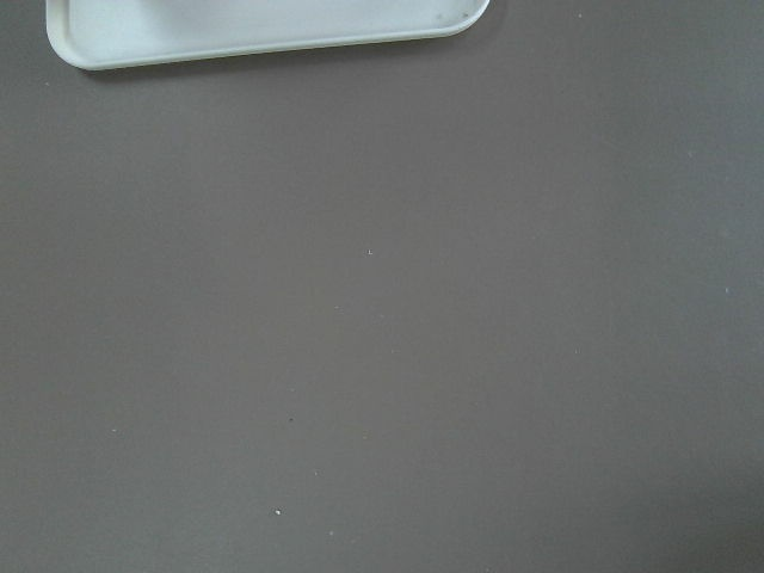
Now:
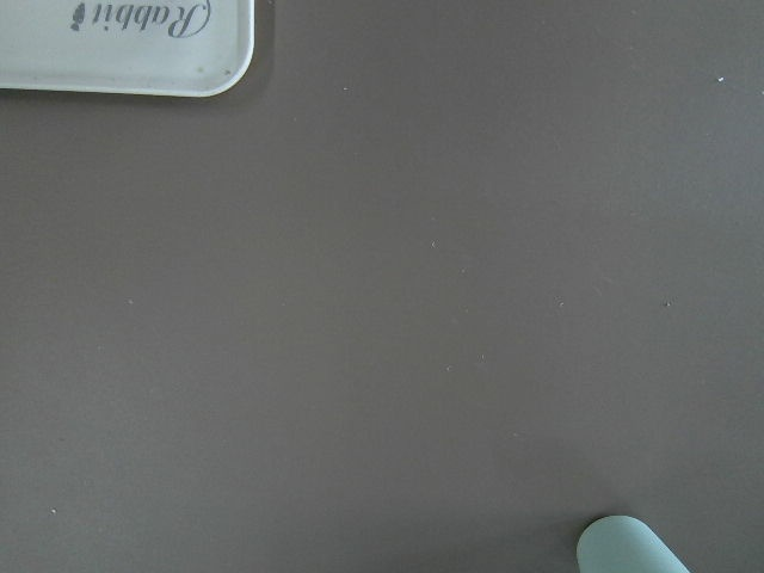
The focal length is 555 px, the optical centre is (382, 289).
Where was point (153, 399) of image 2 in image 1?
[393, 358]
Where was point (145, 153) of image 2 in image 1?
[384, 100]
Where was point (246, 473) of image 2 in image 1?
[501, 440]
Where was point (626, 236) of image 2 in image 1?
out of view
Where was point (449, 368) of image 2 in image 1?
[726, 288]
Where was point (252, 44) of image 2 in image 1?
out of view
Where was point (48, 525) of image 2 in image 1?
[269, 530]
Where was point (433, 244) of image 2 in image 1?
[689, 153]
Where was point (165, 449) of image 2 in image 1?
[406, 418]
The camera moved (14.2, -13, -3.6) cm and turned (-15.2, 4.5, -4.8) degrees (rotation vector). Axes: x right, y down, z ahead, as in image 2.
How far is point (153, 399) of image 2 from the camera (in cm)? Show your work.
Match in image 1: (393, 358)
Lens distortion: small
Without the rotation = (393, 358) rotated by (15.2, -4.5, 4.8) degrees = (350, 209)
Disparity in x = 350 - 153 = 197 px
Pixels from centre = 350 - 382 = -32 px
Depth = (focal length * move right - pixels from centre * move ahead) / disparity = (555 * 14.2 - (-32) * (-3.6)) / 197 = (7881 - 115.2) / 197 = 7765.8 / 197 = 39.4 cm
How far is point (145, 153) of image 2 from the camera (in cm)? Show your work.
Match in image 1: (384, 100)
Lens distortion: small
Without the rotation = (384, 100) rotated by (15.2, -4.5, 4.8) degrees = (362, -87)
Disparity in y = -87 - 153 = -240 px
Pixels from centre = -87 - 289 = -376 px
Depth = (focal length * move down - pixels from centre * move ahead) / disparity = (555 * (-13) - (-376) * (-3.6)) / (-240) = (-7215 - 1353.6) / (-240) = -8568.6 / (-240) = 35.7 cm
